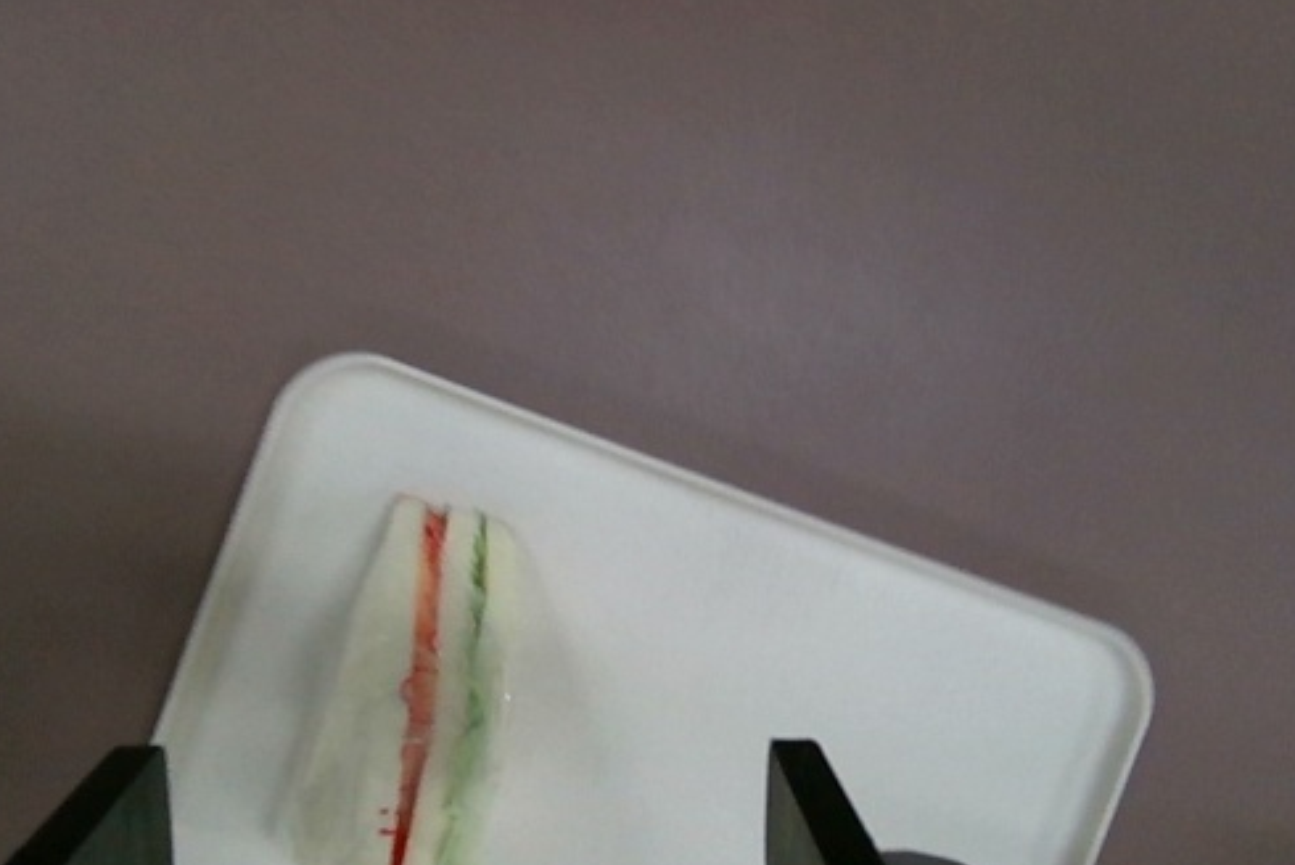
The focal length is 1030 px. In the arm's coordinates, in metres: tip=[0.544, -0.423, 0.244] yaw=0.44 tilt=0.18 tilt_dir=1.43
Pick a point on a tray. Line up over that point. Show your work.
Tray: at (812, 665)
Spot straight below the gripper: (512, 535)
Gap right in the picture ≈ 0.120 m
Gap up in the picture ≈ -0.058 m
Picture right, in the arm's axes = (cos(yaw), sin(yaw)) = (cos(0.44), sin(0.44)) = (0.905, 0.426)
Picture up, in the arm's axes = (-sin(yaw), cos(yaw)) = (-0.426, 0.905)
Move = gap right × picture right + gap up × picture up = 0.120 × (0.905, 0.426) + (-0.058) × (-0.426, 0.905) = (0.133, -0.001) m
New position = tip + move = (0.544, -0.423) + (0.133, -0.001) = (0.677, -0.424) m
Distance to move = √(0.133² + (-0.001)²) = 0.133 m
Lined up before moving (within 0.02 m)? 0.133 ≥ 0.02, so no
